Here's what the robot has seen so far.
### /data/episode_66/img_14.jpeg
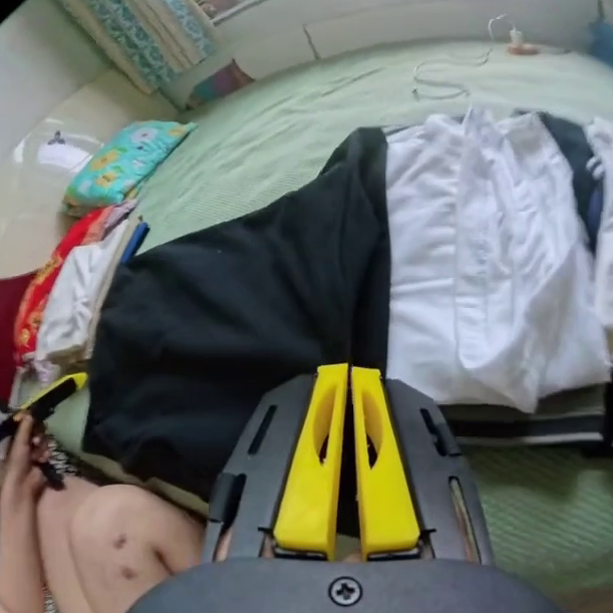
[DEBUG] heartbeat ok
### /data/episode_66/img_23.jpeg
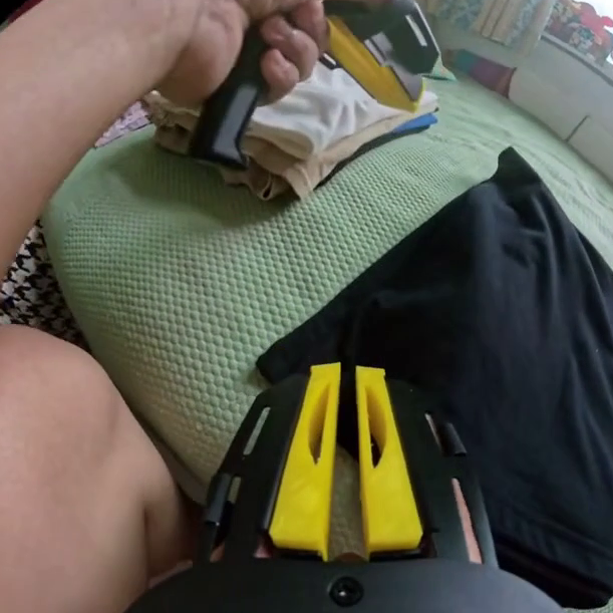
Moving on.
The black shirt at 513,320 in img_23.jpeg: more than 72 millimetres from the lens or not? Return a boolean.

true

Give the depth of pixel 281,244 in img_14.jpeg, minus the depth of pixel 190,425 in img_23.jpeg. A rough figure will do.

187 millimetres

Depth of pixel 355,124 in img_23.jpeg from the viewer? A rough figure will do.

about 232 millimetres

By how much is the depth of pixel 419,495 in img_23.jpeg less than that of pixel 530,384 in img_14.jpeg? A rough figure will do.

56 millimetres

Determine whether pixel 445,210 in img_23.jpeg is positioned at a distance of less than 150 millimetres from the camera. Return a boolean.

false

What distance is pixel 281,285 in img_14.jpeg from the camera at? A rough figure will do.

about 307 millimetres

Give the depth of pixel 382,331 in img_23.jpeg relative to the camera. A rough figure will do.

about 169 millimetres

